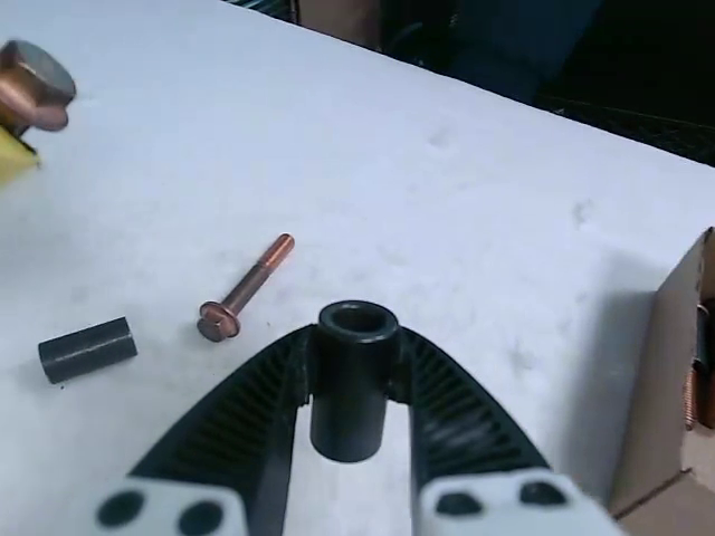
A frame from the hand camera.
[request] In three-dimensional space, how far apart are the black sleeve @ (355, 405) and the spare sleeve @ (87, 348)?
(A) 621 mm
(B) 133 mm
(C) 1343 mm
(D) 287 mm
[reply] (B)
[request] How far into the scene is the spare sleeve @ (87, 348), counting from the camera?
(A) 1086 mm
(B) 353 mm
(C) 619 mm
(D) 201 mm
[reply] (D)
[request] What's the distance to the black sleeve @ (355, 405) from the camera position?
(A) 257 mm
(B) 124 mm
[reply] (B)
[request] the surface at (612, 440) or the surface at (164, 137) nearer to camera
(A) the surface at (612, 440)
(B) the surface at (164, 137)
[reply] (A)
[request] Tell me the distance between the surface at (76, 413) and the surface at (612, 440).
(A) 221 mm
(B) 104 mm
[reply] (A)
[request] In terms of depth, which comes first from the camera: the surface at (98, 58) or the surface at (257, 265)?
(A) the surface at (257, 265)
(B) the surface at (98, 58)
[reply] (A)
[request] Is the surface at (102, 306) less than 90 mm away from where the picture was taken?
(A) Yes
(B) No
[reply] (B)
